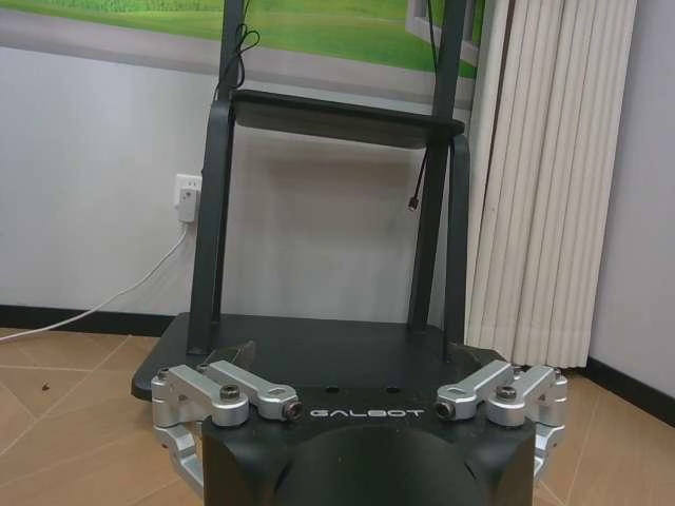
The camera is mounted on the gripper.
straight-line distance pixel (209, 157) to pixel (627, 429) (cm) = 102.1
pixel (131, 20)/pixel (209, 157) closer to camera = pixel (209, 157)
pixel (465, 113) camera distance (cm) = 113.5
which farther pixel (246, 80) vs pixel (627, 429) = pixel (246, 80)
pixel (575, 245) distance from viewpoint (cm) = 106.4
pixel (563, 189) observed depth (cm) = 104.6
